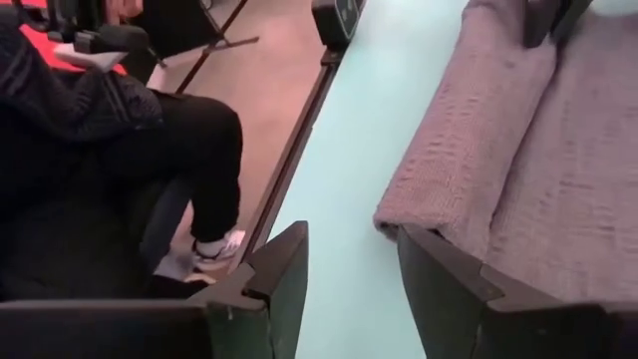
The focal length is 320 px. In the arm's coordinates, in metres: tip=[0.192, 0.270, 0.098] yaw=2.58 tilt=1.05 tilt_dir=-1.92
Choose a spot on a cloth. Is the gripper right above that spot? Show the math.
Cloth: at (514, 179)
Where the gripper would land: (399, 311)
Error right in the picture ≈ 0.086 m
Error up in the picture ≈ 0.079 m
Picture right, in the arm's axes = (cos(yaw), sin(yaw)) = (cos(2.58), sin(2.58)) = (-0.846, 0.533)
Picture up, in the arm's axes = (-sin(yaw), cos(yaw)) = (-0.533, -0.846)
Move = error right × picture right + error up × picture up = 0.086 × (-0.846, 0.533) + 0.079 × (-0.533, -0.846) = (-0.115, -0.021) m
Goal = tip + move = (0.192, 0.270) + (-0.115, -0.021) = (0.077, 0.249) m
Distance to move = √((-0.115)² + (-0.021)²) = 0.117 m
Lined up (within 0.02 m)? 0.117 ≥ 0.02, so no
